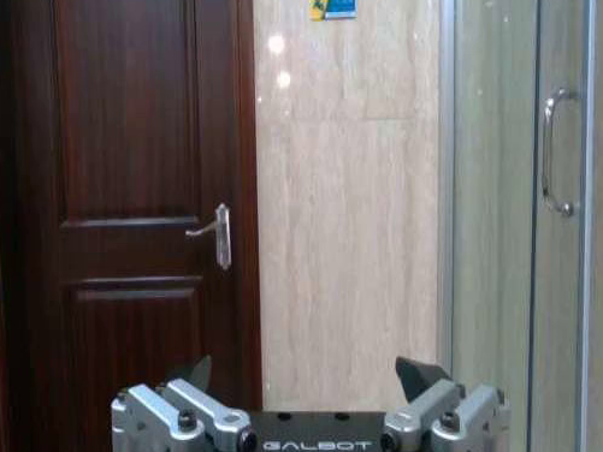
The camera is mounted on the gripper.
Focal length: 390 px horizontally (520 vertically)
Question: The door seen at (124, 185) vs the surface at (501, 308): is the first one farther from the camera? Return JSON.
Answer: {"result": true}

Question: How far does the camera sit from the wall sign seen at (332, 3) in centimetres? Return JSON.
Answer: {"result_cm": 108.3}

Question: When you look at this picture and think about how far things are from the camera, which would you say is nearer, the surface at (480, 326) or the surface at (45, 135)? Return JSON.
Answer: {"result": "surface at (480, 326)"}

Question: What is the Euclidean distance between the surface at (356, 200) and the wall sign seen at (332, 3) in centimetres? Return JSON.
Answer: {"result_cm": 41.2}

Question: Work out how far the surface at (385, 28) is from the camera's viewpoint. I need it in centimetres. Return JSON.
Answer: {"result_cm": 109.2}

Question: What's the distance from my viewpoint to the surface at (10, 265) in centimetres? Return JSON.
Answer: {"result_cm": 110.0}

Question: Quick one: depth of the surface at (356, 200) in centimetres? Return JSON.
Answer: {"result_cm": 110.5}

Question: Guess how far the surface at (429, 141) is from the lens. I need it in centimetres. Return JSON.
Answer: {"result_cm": 111.0}

